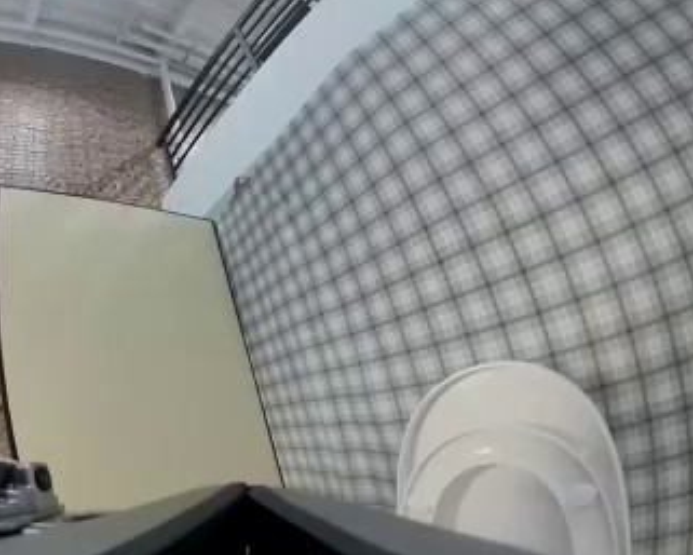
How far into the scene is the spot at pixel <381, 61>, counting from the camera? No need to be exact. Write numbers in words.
seven hundred ninety-five millimetres
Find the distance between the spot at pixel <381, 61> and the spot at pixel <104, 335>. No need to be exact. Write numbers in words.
one thousand sixty-five millimetres
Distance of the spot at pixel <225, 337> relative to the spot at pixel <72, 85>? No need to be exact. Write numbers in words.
three thousand seven hundred four millimetres
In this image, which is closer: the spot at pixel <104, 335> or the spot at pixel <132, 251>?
the spot at pixel <104, 335>
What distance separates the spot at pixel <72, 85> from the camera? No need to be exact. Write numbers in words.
two thousand five hundred sixty-six millimetres
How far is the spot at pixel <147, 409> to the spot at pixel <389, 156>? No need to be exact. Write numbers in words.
nine hundred fifty-nine millimetres
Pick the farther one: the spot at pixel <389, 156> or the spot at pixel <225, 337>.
the spot at pixel <225, 337>
